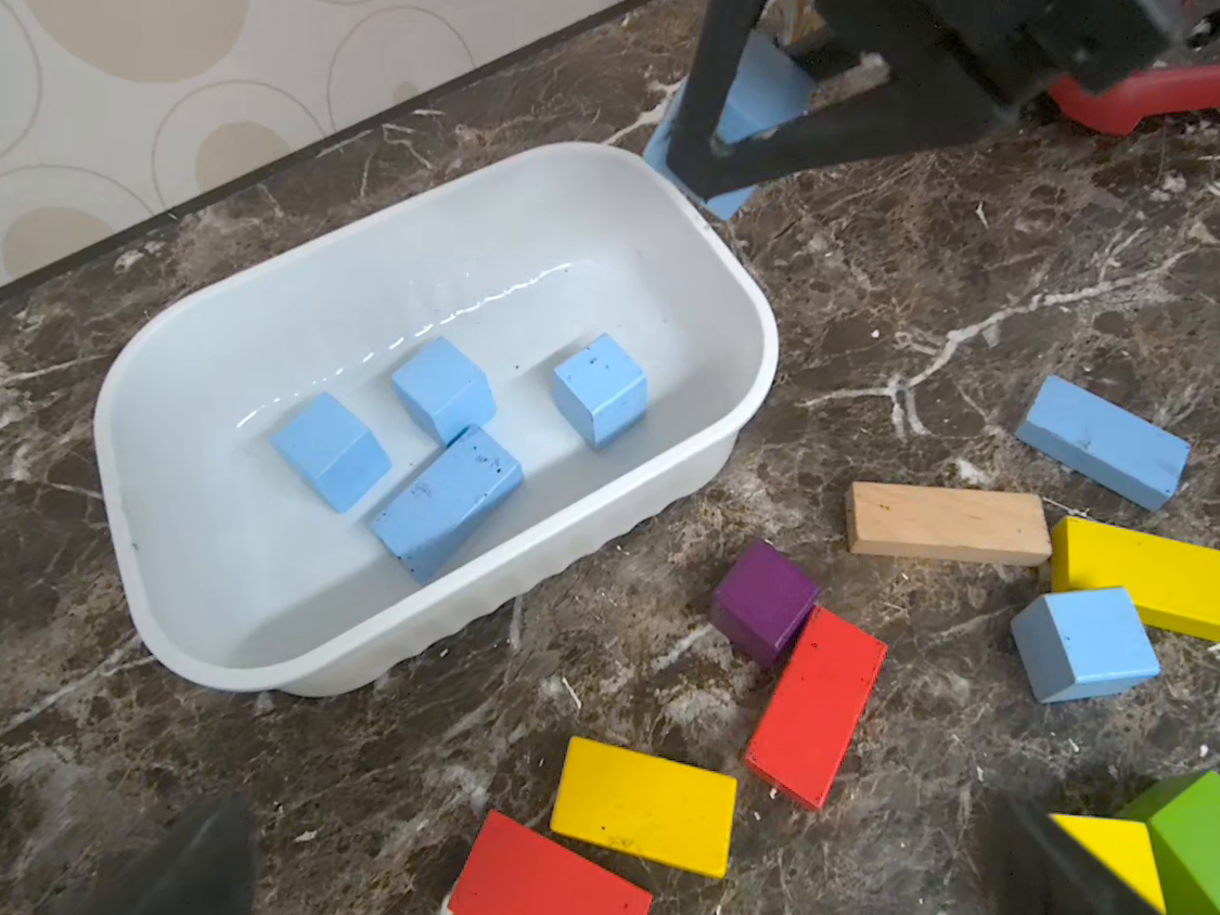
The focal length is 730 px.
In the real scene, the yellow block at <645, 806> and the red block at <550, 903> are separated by 4 cm, point to point.
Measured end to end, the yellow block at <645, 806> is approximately 6 cm.
